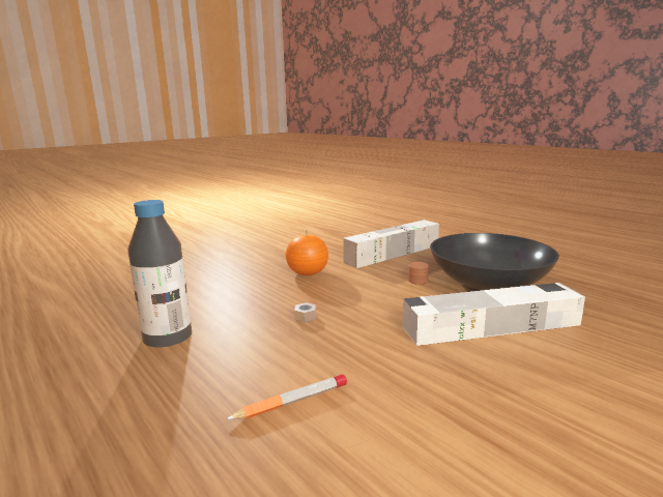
[request] Which is nearer to the camera, would you say: the cylinder at (418, 272) or the bottle at (159, 278)?
[reply] the bottle
[request] Is it the case that the bowl at (493, 257) lies farther from the camera than point (621, 31)?
[reply] nope
[request] Point (542, 258) or point (106, 168), which one's closer?
[reply] point (542, 258)
[request] I want to know how far the box at (388, 242) is from the camera. Roughly is fine.
[reply] 77cm
[request] point (260, 374) further than 97cm from cam
[reply] nope
[request] Give an estimate of the distance between the bowl at (493, 257) and the box at (388, 242). Roughly is fine.
[reply] 17cm
[request] Estimate how far from the lens point (224, 479) is. Roughly is fine.
[reply] 33cm
[request] I'd like the distance from the camera to point (491, 235). Roughly is fine.
[reply] 74cm
